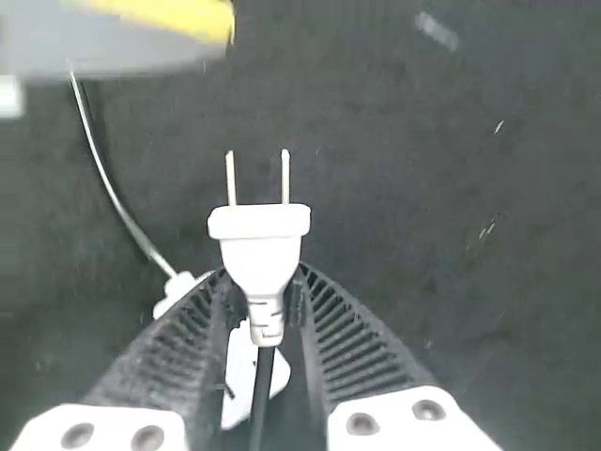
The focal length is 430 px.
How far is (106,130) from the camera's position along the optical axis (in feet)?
0.671

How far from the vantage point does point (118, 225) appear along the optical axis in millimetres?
185

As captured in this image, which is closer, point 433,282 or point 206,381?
point 206,381

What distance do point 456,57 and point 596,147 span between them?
89 millimetres

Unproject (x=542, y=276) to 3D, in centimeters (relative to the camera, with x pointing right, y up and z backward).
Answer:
(11.2, -2.6, -19.4)

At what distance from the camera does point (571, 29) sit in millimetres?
269

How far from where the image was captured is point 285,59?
23.4 centimetres

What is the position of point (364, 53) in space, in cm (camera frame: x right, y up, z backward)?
(4.0, 9.4, -24.2)

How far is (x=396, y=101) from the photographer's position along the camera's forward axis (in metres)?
0.229

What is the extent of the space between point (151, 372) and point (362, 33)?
225 mm

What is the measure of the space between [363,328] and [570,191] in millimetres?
174

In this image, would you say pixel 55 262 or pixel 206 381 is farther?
pixel 55 262

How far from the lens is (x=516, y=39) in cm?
26.0

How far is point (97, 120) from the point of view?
0.206 meters

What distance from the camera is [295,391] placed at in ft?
0.537

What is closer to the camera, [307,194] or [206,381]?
[206,381]

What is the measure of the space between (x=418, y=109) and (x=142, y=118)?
0.466ft

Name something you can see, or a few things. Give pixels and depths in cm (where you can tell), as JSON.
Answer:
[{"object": "white two-prong plug", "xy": [258, 240], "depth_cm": 10.6}, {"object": "thin black cable", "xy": [108, 188]}]
